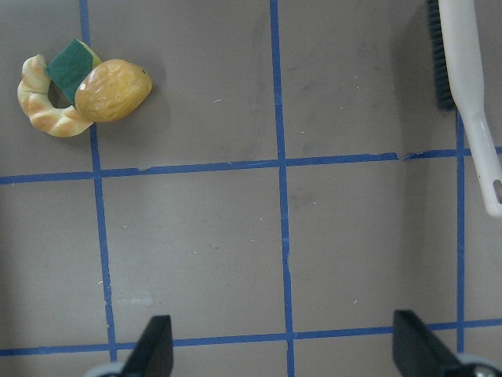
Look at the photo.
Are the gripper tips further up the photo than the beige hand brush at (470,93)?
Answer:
No.
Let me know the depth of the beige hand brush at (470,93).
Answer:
42 centimetres, roughly.
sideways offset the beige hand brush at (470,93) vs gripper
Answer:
Roughly 24 centimetres to the right.
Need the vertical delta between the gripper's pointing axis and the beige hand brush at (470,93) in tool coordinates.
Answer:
I'd say 14 centimetres up.
